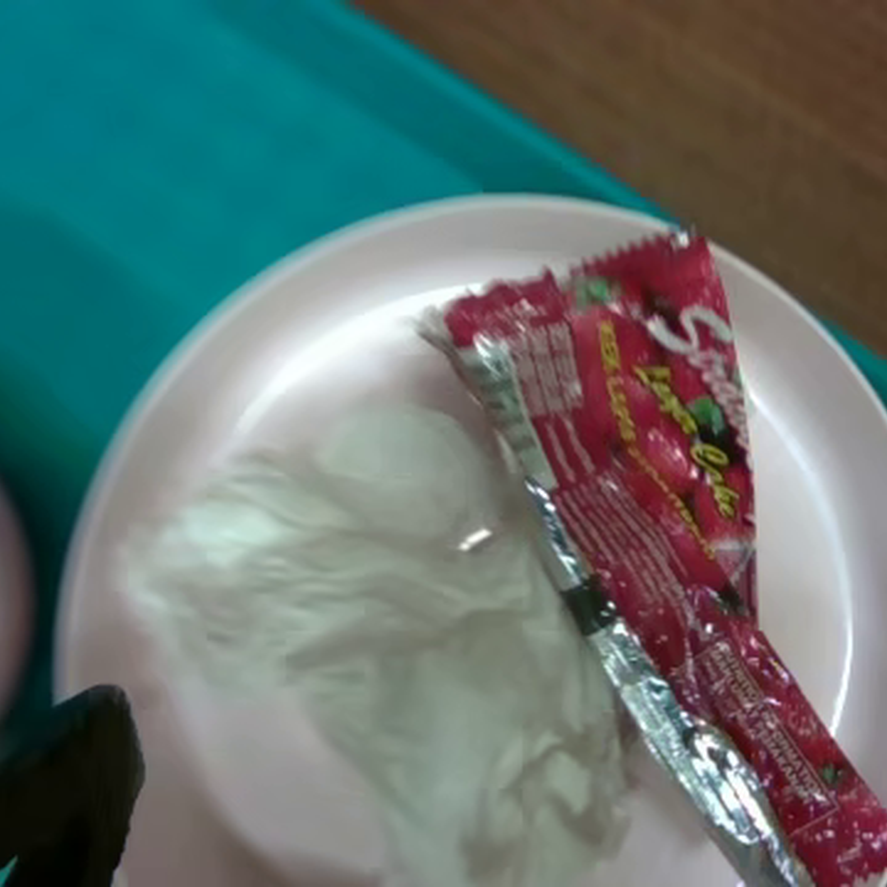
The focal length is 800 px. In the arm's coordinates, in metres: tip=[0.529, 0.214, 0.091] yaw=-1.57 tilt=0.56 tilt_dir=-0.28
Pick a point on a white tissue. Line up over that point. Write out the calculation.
White tissue: at (321, 595)
Spot straight below the gripper: (452, 635)
Error right in the picture ≈ -0.029 m
Error up in the picture ≈ 0.009 m
Picture right, in the arm's axes = (cos(yaw), sin(yaw)) = (cos(-1.57), sin(-1.57)) = (0.001, -1.000)
Picture up, in the arm's axes = (-sin(yaw), cos(yaw)) = (1.000, 0.001)
Move = error right · picture right + error up · picture up = -0.029 · (0.001, -1.000) + 0.009 · (1.000, 0.001) = (0.009, 0.029) m
Goal = tip + move = (0.529, 0.214) + (0.009, 0.029) = (0.538, 0.243) m
Distance to move = √(0.009² + 0.029²) = 0.030 m
Lined up to begin with (within 0.02 m)? 0.030 ≥ 0.02, so no
